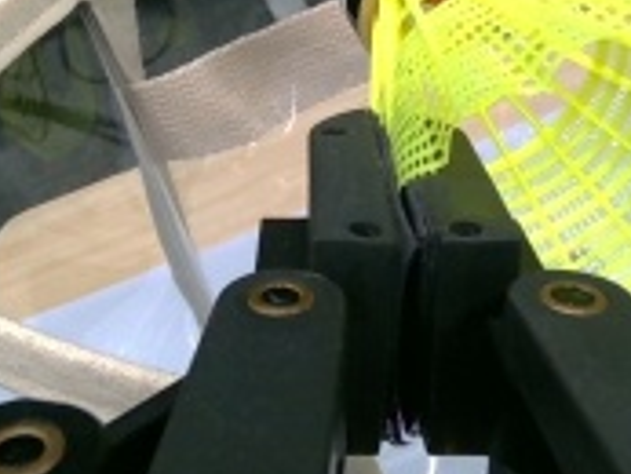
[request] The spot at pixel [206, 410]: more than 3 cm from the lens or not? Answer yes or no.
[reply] yes
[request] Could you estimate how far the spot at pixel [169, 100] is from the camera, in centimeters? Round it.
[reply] about 19 cm
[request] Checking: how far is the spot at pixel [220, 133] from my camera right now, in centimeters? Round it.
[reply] about 19 cm
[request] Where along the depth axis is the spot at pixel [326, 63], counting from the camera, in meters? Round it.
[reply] about 0.21 m
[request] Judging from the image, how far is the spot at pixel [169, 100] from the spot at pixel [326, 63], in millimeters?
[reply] about 45 mm
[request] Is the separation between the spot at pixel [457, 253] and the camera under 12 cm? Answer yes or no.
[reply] yes
